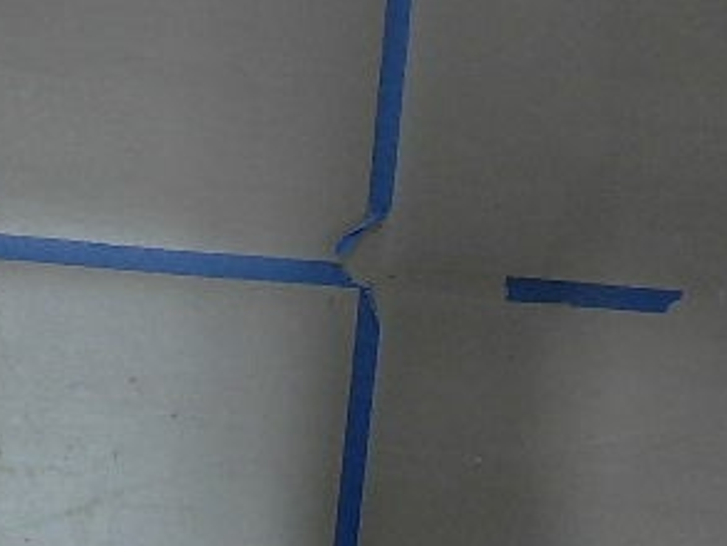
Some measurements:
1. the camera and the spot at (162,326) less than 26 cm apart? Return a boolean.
False
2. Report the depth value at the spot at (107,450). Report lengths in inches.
~18.7 in
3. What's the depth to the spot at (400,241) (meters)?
~0.479 m
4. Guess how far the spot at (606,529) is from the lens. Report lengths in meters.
~0.496 m
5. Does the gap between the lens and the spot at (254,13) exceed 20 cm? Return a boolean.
True
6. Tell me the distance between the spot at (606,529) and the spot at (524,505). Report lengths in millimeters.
~38 mm
